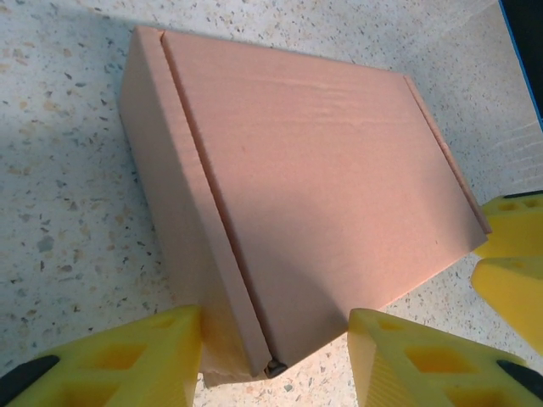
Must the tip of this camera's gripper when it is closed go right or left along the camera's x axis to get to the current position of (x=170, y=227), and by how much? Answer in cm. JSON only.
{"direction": "left", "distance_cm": 3.2}

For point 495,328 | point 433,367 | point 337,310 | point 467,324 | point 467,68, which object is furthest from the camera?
point 467,68

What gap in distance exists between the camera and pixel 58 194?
0.11 meters

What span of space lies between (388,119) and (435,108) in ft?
0.58

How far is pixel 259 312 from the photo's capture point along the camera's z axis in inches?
3.20

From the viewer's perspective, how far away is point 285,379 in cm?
14.2

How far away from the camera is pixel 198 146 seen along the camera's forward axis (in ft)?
0.30

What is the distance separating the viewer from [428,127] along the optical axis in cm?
17.5

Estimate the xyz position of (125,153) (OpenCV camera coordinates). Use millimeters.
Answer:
(-55, -19, 124)

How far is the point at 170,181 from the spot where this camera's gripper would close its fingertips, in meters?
0.05

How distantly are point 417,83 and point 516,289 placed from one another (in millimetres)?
209

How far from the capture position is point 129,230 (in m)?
0.12

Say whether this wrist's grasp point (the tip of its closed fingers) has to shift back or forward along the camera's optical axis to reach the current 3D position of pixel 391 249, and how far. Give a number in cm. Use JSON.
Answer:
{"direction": "forward", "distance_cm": 2.4}

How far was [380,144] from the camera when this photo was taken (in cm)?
14.1

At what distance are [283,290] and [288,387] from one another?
79mm

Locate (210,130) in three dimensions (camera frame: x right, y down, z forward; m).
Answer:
(-0.017, -0.021, 0.094)

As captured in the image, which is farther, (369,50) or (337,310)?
(369,50)

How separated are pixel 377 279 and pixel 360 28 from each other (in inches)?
8.52

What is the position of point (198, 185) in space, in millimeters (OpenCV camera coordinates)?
(-19, -5, 86)

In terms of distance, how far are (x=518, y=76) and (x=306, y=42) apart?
474 millimetres

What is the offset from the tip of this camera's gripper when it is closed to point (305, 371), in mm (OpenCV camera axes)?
(14, 42, 56)

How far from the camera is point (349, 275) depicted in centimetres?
10.1

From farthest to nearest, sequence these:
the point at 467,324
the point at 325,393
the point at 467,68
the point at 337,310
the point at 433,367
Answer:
the point at 467,68 > the point at 467,324 > the point at 325,393 > the point at 337,310 > the point at 433,367

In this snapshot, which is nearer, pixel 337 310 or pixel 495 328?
pixel 337 310

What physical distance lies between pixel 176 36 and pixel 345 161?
0.07 metres

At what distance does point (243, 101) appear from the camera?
10.5cm

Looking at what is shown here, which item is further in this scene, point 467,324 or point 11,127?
point 467,324
